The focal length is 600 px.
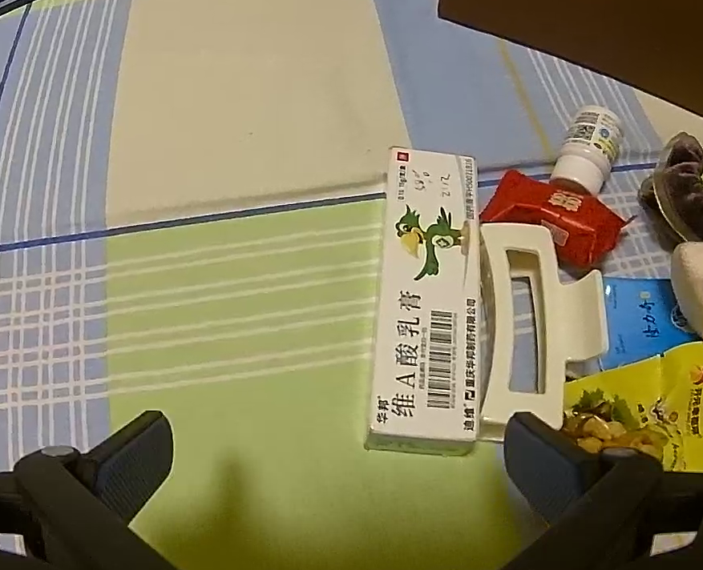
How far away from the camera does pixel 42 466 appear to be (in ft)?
0.290

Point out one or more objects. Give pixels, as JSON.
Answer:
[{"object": "clutter", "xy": [515, 280]}]

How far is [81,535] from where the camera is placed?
7.0 cm

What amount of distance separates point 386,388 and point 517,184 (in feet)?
0.402

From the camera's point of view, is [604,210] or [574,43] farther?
[574,43]

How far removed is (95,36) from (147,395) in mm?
209

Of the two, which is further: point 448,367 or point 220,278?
point 220,278

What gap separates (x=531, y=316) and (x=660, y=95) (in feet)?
0.572

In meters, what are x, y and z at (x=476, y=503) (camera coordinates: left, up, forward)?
(-0.047, -0.083, 0.214)

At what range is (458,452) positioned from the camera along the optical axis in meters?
0.218

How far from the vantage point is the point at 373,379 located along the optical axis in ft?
0.678

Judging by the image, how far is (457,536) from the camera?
20.8cm

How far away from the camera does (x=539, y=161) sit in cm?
28.3

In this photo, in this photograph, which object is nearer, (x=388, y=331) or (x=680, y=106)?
(x=388, y=331)

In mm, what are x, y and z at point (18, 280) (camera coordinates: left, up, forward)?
(146, 2, 236)

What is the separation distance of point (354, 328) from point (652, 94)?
0.756 feet

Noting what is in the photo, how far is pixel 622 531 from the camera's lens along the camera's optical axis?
0.073 m

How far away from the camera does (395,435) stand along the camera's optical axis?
7.85 inches
